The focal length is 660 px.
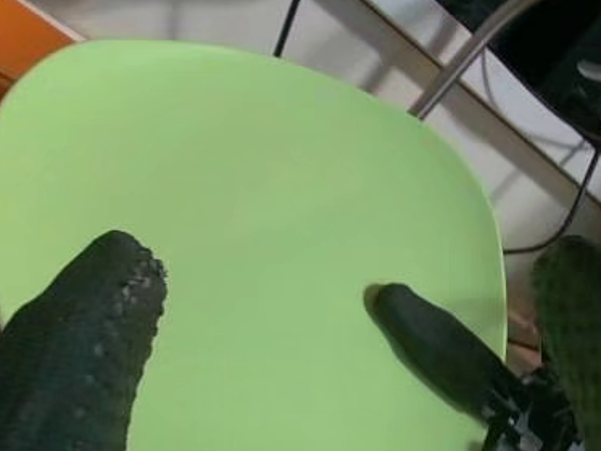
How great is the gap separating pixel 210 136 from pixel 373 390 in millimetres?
119

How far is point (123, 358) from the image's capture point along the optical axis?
7.7 centimetres

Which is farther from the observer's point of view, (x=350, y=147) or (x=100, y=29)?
(x=100, y=29)

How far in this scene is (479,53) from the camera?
53.6 centimetres

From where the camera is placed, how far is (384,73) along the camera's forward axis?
61.7cm

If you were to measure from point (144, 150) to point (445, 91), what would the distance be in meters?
0.363

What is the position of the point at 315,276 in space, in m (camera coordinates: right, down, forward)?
(0.006, 0.021, 0.260)

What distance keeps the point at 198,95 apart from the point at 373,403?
140 mm

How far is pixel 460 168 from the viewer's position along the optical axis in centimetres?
31.7

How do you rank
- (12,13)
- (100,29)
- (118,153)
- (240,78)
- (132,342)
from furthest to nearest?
(100,29), (12,13), (240,78), (118,153), (132,342)

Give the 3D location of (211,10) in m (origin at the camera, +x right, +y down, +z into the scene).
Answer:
(-0.075, -0.181, 0.546)

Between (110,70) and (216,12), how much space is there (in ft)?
1.051

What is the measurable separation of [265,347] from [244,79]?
0.119 meters

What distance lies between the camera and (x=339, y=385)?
241mm

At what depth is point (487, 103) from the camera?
0.614m

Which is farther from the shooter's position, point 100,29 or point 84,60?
point 100,29

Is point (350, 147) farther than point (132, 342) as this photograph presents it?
Yes

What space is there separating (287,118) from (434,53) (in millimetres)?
325

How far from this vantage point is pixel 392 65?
61.7 cm

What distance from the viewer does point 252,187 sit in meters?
0.264

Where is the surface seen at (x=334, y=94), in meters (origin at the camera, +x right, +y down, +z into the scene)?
(0.016, -0.061, 0.304)

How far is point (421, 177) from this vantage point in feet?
1.014

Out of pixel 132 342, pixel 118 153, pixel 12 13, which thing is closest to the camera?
pixel 132 342
